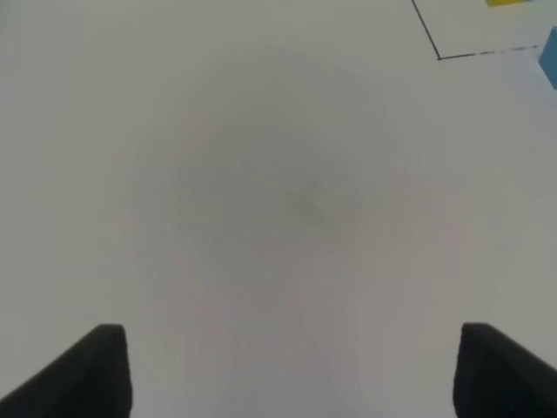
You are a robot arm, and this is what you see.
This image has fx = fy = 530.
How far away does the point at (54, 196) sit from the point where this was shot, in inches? 17.4 in
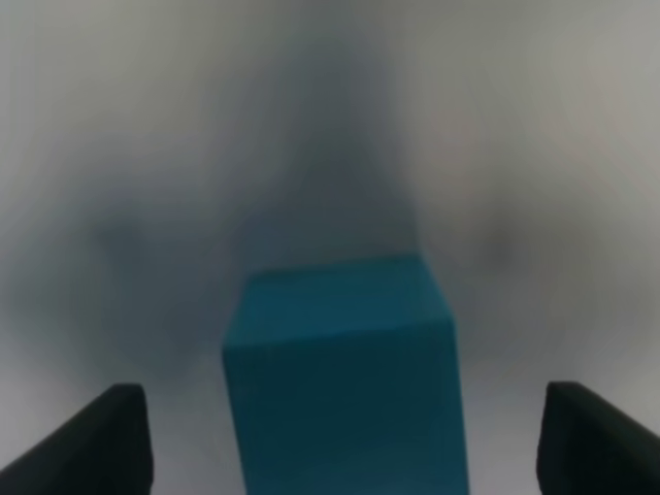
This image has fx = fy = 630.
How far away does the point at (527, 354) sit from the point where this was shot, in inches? 6.4 in
